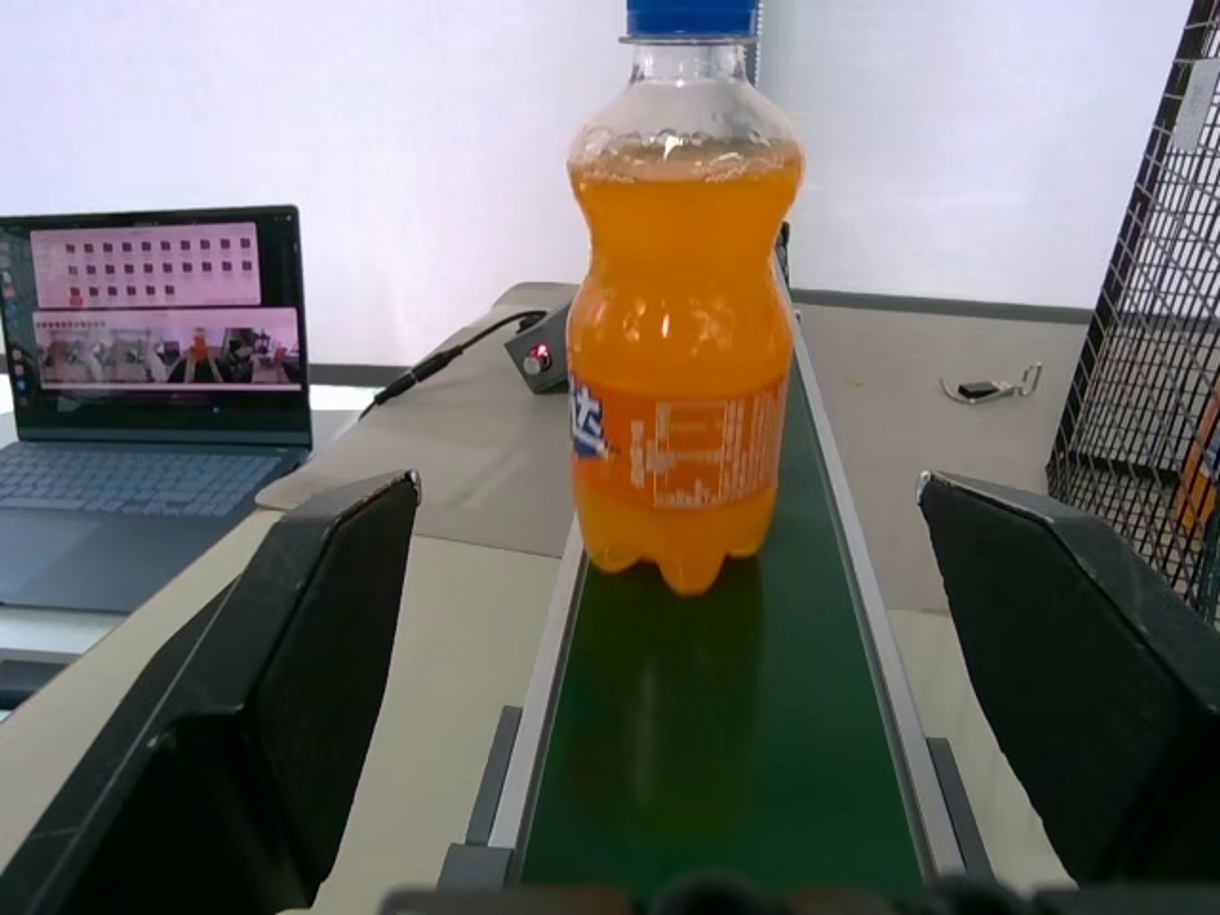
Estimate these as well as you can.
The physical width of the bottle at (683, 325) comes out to 2.3 inches.
